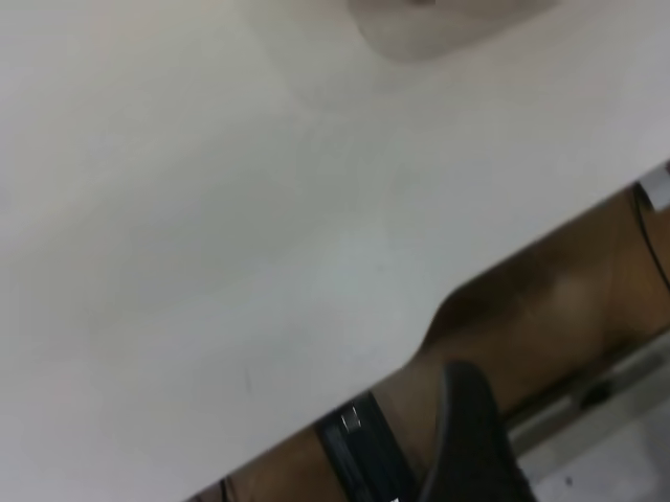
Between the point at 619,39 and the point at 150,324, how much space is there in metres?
0.37

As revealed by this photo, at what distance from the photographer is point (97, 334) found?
1.324 ft

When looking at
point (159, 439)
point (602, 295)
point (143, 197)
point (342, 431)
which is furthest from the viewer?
point (602, 295)

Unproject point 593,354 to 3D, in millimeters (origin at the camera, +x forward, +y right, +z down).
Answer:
(1338, 519, 198)

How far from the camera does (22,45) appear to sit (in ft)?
1.46

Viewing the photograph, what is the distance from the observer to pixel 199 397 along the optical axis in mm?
395

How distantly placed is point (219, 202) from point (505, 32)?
228 millimetres

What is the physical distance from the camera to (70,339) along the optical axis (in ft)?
1.32

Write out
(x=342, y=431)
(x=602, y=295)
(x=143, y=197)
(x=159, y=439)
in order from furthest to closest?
(x=602, y=295)
(x=342, y=431)
(x=143, y=197)
(x=159, y=439)

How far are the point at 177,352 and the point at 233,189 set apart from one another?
11.1 centimetres

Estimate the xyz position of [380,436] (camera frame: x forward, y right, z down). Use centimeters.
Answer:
(126.0, 7.5, 34.9)

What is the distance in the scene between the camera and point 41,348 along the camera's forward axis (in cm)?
40.2

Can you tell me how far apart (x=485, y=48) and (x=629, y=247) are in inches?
42.60

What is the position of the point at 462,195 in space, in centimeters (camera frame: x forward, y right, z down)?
(42.2, 7.9, -4.2)

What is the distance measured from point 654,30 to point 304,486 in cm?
104.0

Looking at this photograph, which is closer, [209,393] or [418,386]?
[209,393]

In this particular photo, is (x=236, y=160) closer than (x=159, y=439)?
No

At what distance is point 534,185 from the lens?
423mm

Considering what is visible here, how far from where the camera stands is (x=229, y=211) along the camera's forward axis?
420 mm

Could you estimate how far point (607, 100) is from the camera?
1.427ft

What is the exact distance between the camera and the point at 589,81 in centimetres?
43.8

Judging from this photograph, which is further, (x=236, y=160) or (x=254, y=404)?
(x=236, y=160)

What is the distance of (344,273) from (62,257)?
7.14 inches
